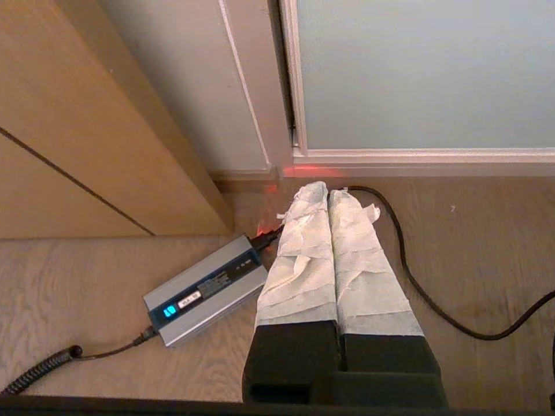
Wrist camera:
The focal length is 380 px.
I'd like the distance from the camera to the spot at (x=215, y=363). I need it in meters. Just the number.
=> 0.613
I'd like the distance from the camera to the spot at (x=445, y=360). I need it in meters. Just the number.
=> 0.602
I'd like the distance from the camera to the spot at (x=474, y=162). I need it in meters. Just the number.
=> 0.671
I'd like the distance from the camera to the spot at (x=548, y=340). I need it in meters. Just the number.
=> 0.598
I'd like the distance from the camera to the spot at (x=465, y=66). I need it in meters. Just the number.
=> 0.467
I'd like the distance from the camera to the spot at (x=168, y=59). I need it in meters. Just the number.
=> 0.430
